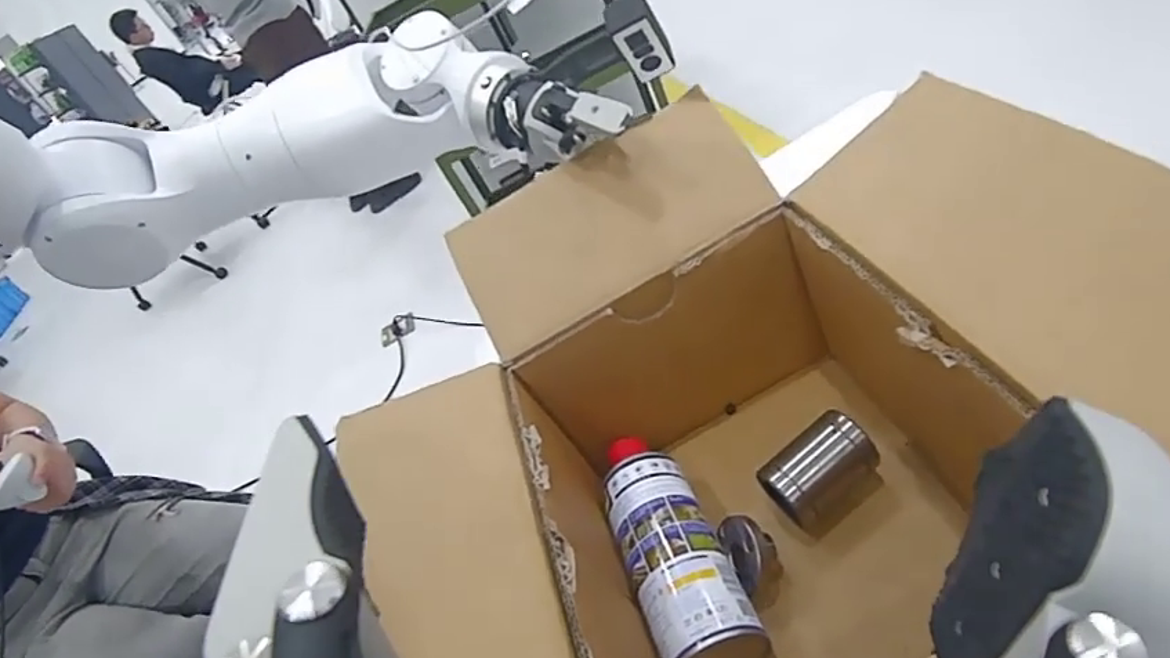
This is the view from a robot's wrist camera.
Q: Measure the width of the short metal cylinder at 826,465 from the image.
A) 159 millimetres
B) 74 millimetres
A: B) 74 millimetres
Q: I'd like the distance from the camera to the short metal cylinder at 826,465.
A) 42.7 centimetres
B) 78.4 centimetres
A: A) 42.7 centimetres
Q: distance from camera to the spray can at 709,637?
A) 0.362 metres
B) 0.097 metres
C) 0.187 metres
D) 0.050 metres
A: A) 0.362 metres
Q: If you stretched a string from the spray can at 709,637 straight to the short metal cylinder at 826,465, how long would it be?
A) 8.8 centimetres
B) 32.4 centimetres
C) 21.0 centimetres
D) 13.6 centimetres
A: D) 13.6 centimetres
